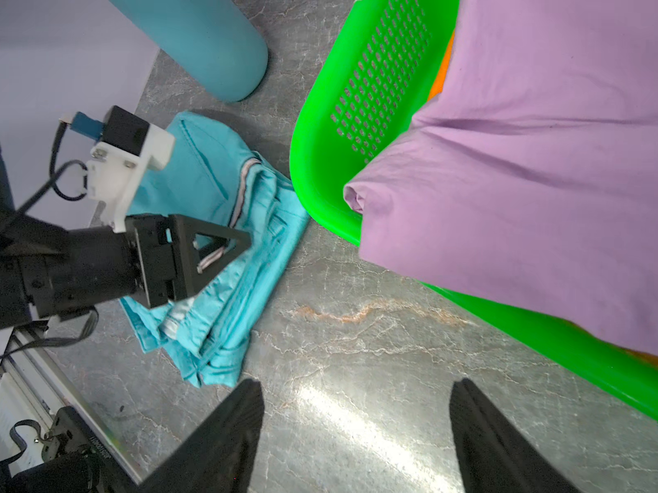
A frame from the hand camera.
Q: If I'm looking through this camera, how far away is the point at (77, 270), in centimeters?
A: 21.3 cm
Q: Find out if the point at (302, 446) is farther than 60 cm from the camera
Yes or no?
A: No
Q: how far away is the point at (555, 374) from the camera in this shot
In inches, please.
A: 7.6 in
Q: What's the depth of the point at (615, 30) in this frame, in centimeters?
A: 13.4 cm
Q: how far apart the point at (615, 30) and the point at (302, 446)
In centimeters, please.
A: 36.1 cm
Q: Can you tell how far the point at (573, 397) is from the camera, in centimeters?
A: 18.6 cm
